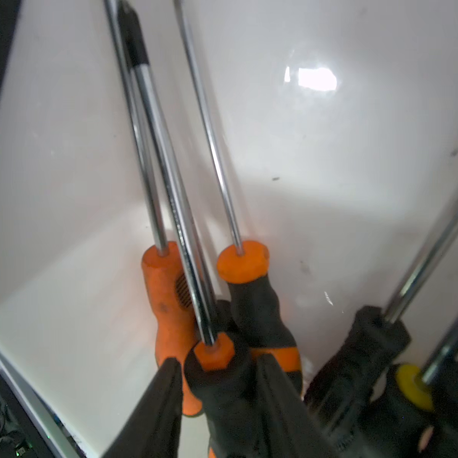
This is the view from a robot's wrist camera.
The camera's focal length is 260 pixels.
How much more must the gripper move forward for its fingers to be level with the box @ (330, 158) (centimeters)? 1.0 cm.
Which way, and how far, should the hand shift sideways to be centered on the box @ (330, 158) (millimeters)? It's 31 mm right.
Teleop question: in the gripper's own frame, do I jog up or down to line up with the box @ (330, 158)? Move up.
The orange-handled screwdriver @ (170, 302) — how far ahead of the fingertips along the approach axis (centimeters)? Close to 1.3 cm.
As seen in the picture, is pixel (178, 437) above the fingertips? No.
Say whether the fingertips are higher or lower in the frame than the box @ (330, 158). In the frame, the fingertips appear lower than the box @ (330, 158).
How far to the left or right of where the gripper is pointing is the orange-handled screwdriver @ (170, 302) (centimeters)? Looks like 1.9 cm left.
